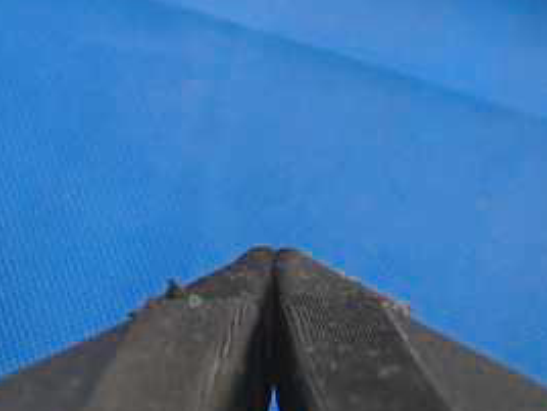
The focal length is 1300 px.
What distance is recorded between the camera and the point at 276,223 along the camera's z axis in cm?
25.3

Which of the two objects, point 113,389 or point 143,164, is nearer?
point 113,389

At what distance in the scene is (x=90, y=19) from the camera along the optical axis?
283mm

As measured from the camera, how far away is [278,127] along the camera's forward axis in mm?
267

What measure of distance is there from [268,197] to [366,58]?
0.044 meters

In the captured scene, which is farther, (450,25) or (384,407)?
(450,25)

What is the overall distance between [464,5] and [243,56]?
5.2cm

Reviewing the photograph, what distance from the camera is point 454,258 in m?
0.250

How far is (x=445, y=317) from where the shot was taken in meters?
0.242

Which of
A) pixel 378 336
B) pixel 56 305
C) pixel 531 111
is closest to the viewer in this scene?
pixel 378 336

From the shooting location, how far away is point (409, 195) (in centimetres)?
25.9

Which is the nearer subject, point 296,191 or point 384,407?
point 384,407

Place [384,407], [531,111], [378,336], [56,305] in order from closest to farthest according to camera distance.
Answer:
[384,407] → [378,336] → [56,305] → [531,111]

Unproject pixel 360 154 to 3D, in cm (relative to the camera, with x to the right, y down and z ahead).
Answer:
(1.8, -1.0, 26.4)

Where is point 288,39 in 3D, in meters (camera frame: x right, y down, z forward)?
(0.003, -0.036, 0.283)

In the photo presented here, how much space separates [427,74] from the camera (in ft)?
0.914

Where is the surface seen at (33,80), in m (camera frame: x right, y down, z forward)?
(-0.050, -0.026, 0.271)

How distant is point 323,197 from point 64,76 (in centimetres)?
6.1

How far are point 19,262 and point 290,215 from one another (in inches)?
2.08

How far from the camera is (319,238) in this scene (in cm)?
25.1

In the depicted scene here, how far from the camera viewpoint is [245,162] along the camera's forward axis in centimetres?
26.1

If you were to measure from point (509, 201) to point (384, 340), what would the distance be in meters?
0.156

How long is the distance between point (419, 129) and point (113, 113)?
0.207ft
